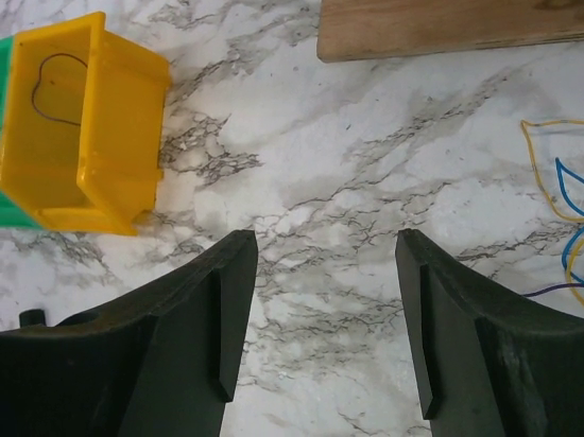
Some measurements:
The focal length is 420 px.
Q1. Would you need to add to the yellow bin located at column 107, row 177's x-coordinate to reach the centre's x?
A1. Yes.

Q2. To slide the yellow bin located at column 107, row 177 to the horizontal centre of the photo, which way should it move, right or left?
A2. Right.

